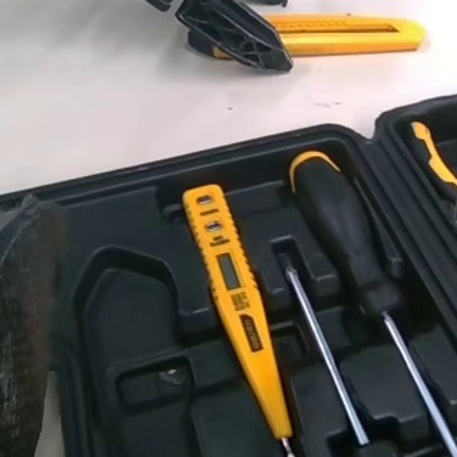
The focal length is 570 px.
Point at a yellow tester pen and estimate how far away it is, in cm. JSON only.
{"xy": [234, 290], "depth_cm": 21.8}
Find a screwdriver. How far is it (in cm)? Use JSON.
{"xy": [330, 204], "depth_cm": 23.5}
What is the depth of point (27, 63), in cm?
33.9
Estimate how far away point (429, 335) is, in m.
0.204
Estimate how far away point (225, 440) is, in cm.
18.4
